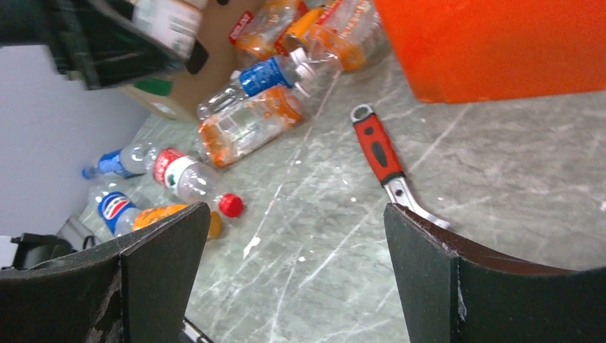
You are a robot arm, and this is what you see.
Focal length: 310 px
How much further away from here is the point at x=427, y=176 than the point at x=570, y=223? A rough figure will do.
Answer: 82 mm
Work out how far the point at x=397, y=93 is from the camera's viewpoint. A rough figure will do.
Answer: 425 mm
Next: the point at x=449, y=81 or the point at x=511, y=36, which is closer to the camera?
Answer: the point at x=511, y=36
